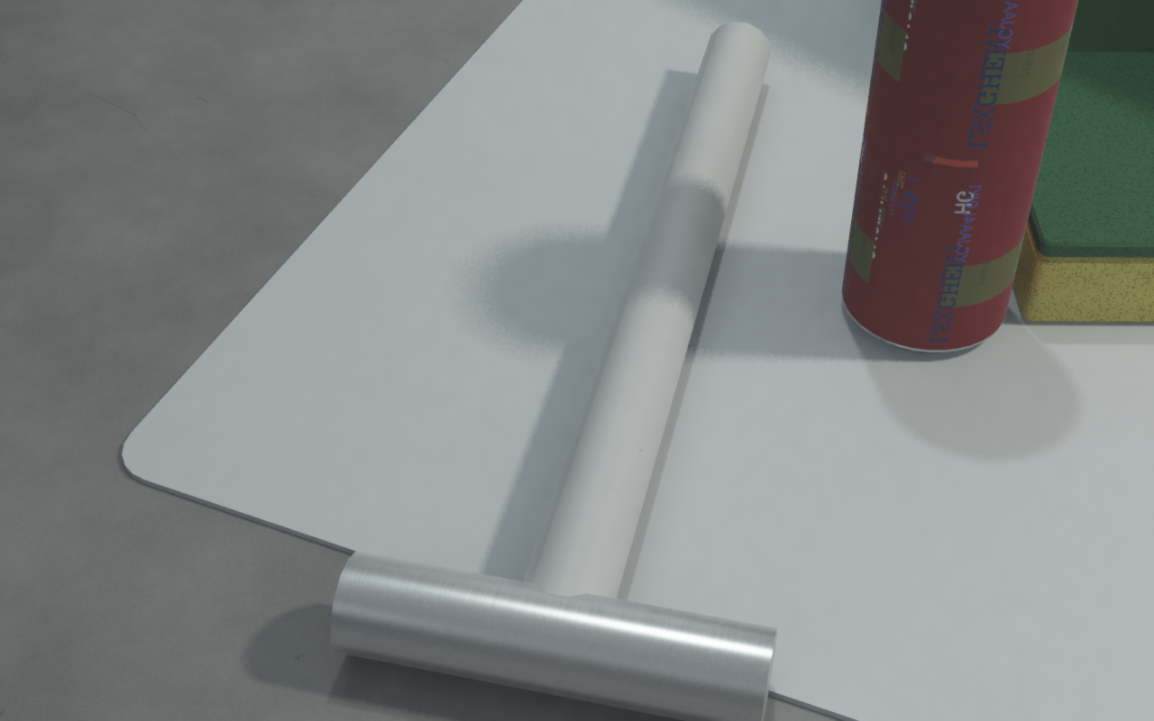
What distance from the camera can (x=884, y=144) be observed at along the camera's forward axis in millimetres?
461

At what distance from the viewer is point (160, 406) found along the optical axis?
0.487 meters

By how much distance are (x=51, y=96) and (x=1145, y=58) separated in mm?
414

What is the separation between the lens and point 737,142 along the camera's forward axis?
0.557 meters

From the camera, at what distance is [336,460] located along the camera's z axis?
469 mm

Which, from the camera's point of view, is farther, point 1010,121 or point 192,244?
point 192,244

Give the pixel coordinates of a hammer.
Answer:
(602, 484)

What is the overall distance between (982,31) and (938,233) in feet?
0.222

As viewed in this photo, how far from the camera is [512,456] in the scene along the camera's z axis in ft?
1.541

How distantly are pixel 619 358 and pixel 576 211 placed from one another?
10.9cm

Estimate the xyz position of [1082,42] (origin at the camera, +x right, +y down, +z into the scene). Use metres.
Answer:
(0.195, -0.123, 0.611)

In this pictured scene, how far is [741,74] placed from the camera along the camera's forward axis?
0.582 metres

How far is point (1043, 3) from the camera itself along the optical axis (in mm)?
417

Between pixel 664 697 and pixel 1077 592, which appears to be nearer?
pixel 664 697

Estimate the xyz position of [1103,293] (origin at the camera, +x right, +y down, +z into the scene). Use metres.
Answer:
(0.168, -0.021, 0.503)

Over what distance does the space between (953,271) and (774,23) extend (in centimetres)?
21.5

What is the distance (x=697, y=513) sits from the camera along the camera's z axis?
45.2cm

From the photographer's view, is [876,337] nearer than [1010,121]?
No
